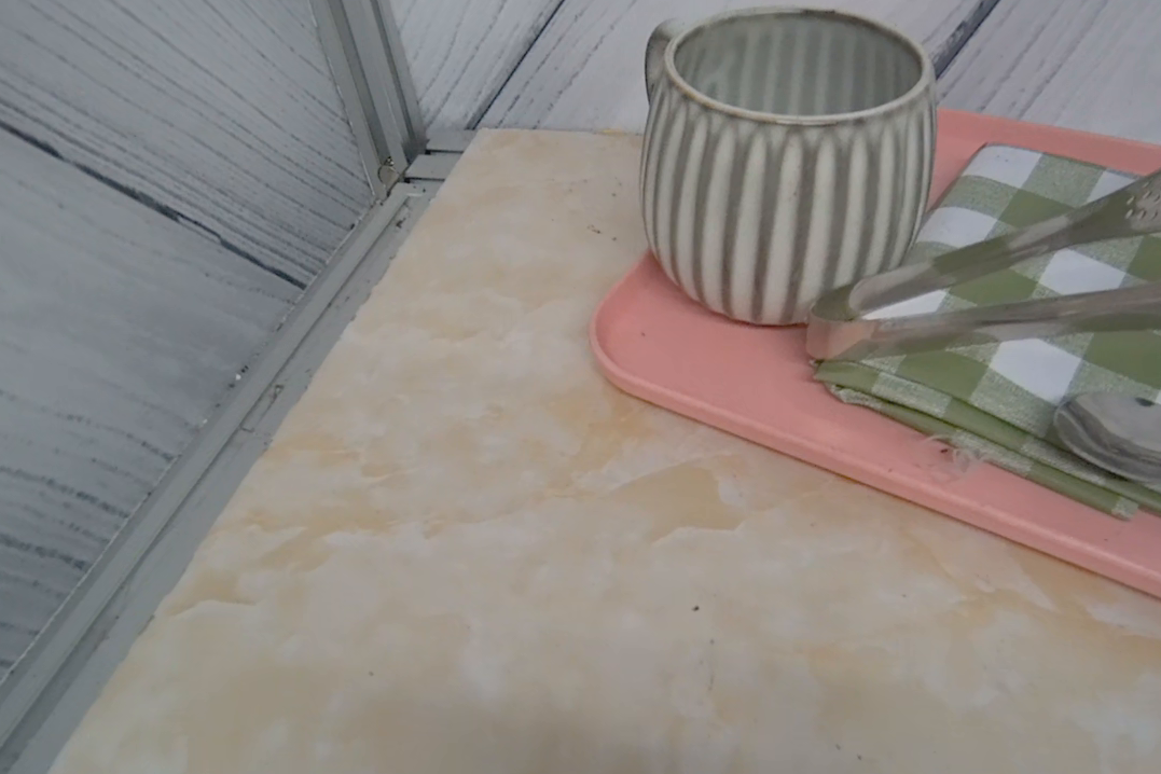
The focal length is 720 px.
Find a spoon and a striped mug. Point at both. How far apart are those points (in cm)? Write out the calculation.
Spoon: pixel (1142, 438), depth ≈ 19.8 cm
Striped mug: pixel (790, 132), depth ≈ 21.7 cm
Offset in the image plane ≈ 12.6 cm
Depth offset = 21.7 - 19.8 = 1.9 cm
Distance = √(offset in the image plane² + depth offset²) = √(12.6² + 1.9²) = 12.7 cm
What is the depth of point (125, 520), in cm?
31.0
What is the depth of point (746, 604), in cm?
20.7
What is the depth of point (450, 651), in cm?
20.5
